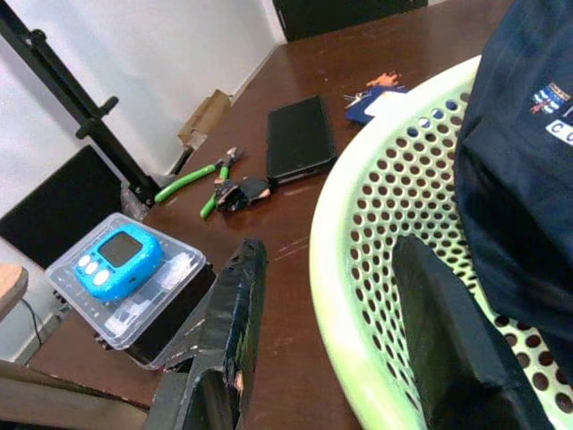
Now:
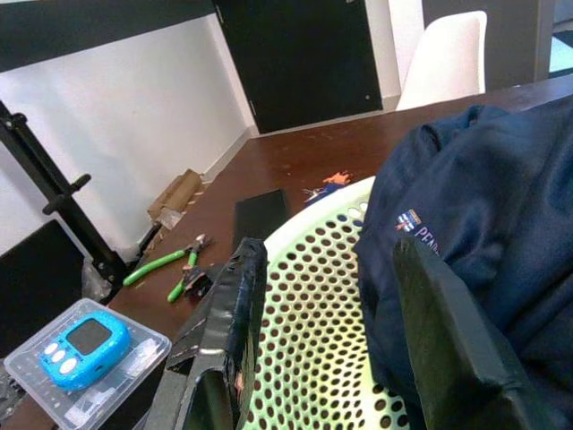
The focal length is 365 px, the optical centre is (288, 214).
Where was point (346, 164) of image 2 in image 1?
[392, 64]
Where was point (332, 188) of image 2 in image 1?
[378, 91]
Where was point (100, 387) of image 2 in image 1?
[136, 299]
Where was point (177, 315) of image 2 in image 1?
[210, 230]
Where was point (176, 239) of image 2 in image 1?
[206, 155]
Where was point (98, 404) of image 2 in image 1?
[135, 315]
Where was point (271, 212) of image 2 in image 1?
[307, 121]
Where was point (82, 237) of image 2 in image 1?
[117, 162]
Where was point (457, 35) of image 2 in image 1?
out of view
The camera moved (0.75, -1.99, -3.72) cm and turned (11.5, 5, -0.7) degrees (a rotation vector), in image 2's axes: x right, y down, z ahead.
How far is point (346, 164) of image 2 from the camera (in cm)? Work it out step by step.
Match in image 1: (392, 64)
Lens distortion: small
Corrected for the turn = (392, 64) rotated by (-11.5, -5, 0.7) degrees = (355, 147)
Disparity in y = 147 - 164 = -17 px
Pixels from centre = 147 - 214 = -67 px
Depth = (focal length · move down - pixels from centre · move ahead) / disparity = (365 · (-1.99) - (-67) · (-3.72)) / (-17) = (-726.35 - 249.24) / (-17) = -975.59 / (-17) = 57.4 cm
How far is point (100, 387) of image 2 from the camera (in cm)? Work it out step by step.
Match in image 1: (136, 299)
Lens distortion: small
Corrected for the turn = (136, 299) rotated by (-11.5, -5, 0.7) degrees = (82, 385)
Disparity in x = 82 - 100 = -18 px
Pixels from centre = 82 - 288 = -206 px
Depth = (focal length · move right - pixels from centre · move ahead) / disparity = (365 · 0.75 - (-206) · (-3.72)) / (-18) = (273.75 - 766.32) / (-18) = -492.57 / (-18) = 27.4 cm
